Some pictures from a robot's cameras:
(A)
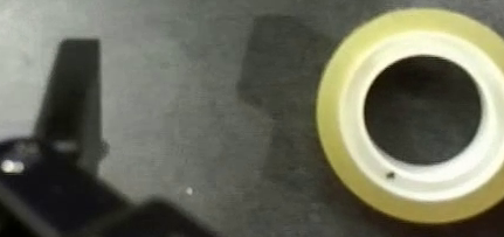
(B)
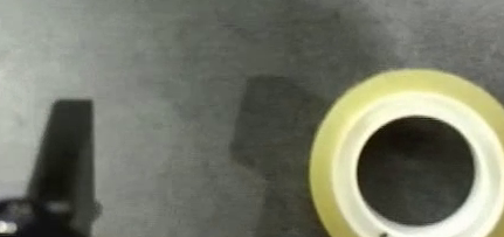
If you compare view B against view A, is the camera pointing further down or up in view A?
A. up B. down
B.
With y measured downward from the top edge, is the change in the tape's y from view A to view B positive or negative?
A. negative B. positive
B.
